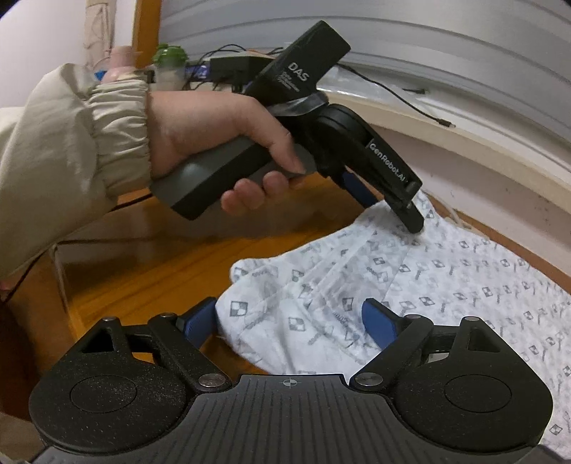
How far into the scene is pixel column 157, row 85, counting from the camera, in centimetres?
~59.6 centimetres

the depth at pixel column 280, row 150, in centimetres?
~19.3 centimetres

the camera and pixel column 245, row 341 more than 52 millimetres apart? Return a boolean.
true

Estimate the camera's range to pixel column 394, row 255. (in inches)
~8.5 inches

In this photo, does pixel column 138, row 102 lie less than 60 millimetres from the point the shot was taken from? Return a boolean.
false

